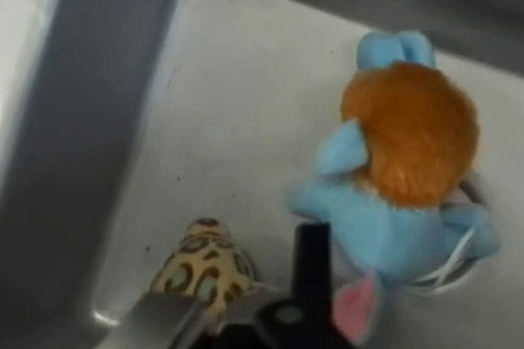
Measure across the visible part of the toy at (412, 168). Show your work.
Actual size ≈ 5.9 cm
Endpoints: (298, 213), (476, 144)
Size in pixels = √((476 − 298)² + (213 − 144)²) = 191 px
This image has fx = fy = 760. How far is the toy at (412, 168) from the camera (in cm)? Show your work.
Distance from the camera = focal length × actual size / size in pixels = 760 × 5.9 / 191 = 23.5 cm
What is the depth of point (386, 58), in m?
0.237
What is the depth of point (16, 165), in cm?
20.4
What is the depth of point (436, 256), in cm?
23.7
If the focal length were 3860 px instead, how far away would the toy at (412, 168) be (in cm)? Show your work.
Distance from the camera = focal length × actual size / size in pixels = 3860 × 5.9 / 191 = 119.2 cm
